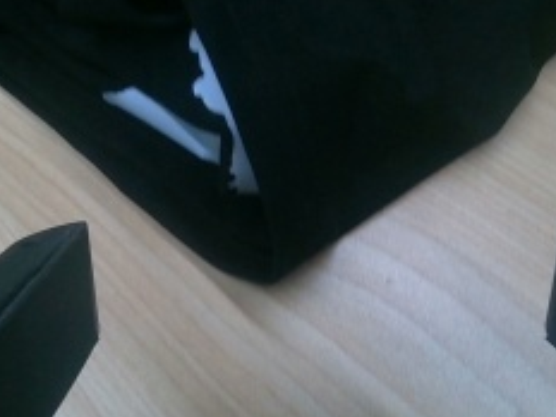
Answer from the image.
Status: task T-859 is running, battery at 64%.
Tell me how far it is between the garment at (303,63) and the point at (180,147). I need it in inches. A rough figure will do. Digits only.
2
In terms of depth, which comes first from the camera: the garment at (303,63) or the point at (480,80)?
garment at (303,63)
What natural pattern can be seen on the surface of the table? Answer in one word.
Woodgrain
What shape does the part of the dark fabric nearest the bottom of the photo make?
A rounded point
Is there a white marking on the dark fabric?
Yes, part of a white marking shows on the fabric.
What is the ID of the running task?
The running task is T-859.
